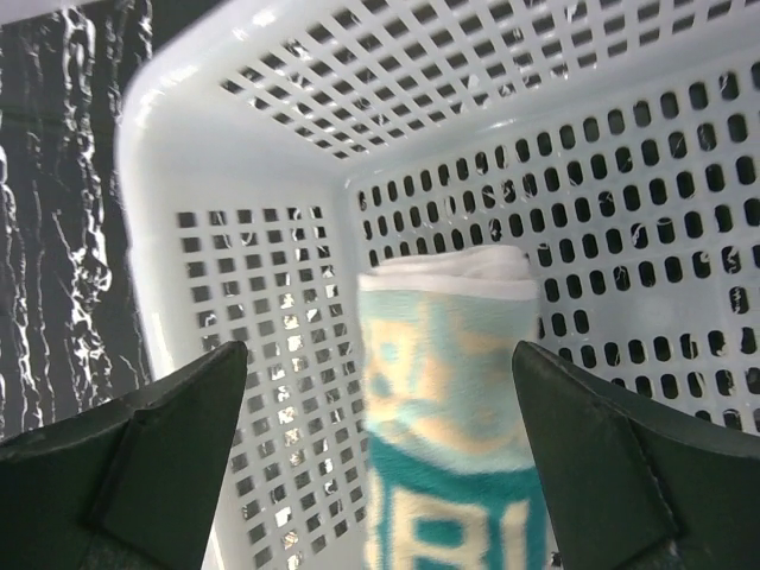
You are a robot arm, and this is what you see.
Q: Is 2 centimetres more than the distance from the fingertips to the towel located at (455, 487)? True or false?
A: false
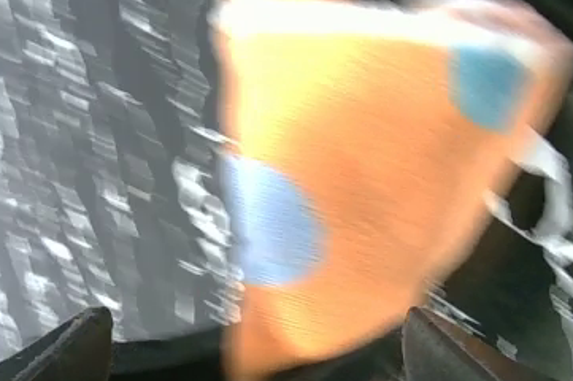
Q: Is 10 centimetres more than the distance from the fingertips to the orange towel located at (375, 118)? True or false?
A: true
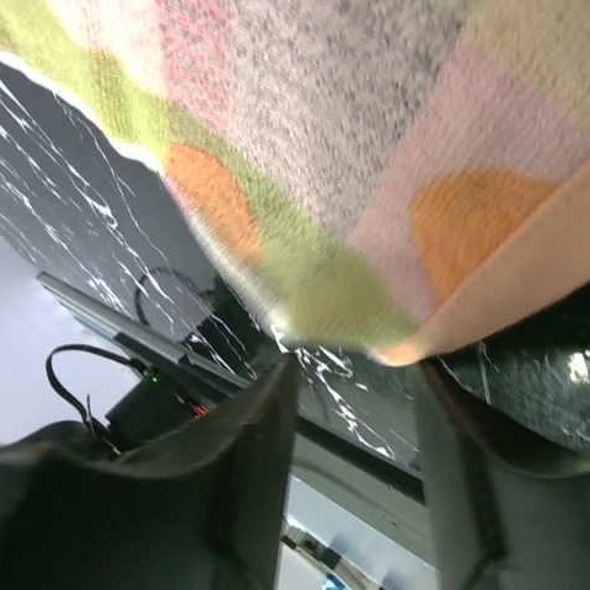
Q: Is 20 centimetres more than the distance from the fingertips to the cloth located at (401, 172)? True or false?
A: true
